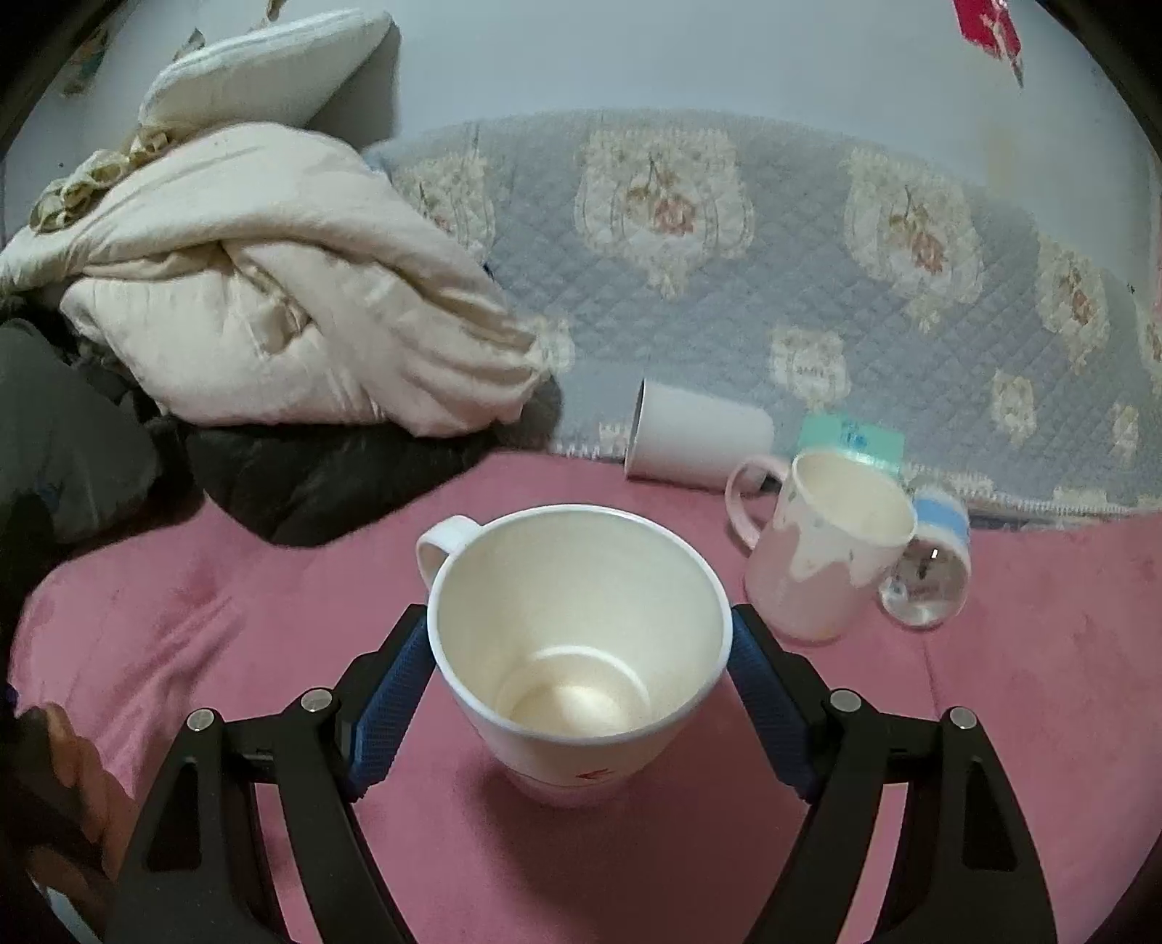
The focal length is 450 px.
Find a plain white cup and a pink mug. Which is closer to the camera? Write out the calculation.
Plain white cup: at (688, 437), depth ≈ 32.4 cm
Pink mug: at (849, 536), depth ≈ 18.5 cm
Compare the depths: 18.5 < 32.4
Closer to the camera: pink mug
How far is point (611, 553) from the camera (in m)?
0.13
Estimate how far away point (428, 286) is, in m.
0.30
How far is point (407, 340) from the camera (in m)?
0.29
